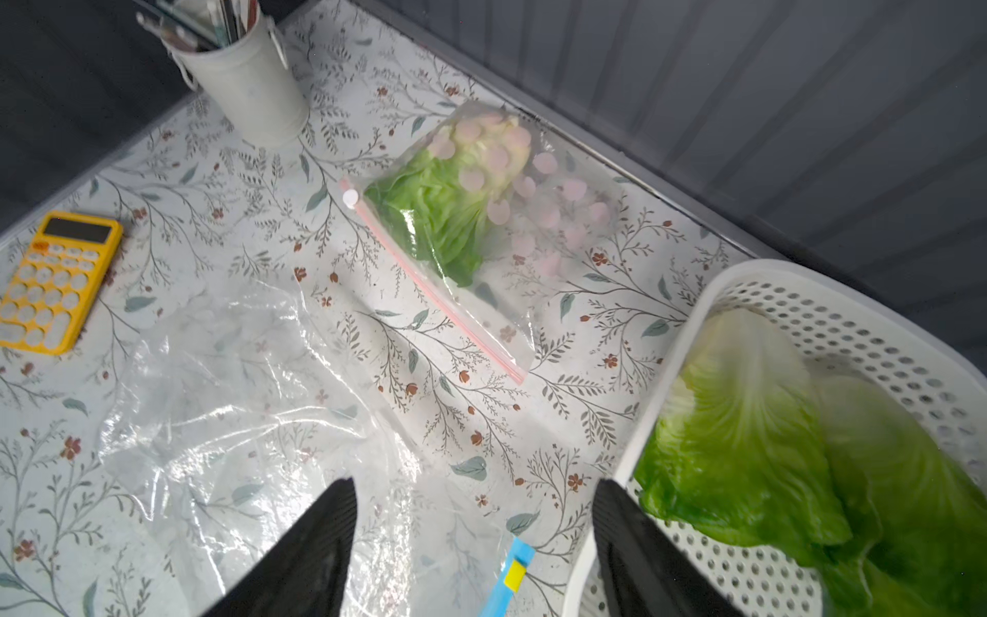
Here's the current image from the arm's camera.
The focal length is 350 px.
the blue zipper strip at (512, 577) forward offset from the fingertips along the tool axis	5.9 centimeters.
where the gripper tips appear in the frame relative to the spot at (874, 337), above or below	Below.
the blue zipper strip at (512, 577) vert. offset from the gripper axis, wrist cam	Down by 15.0 centimeters.
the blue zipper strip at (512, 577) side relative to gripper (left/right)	Right.
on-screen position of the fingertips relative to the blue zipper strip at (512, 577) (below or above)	Above.
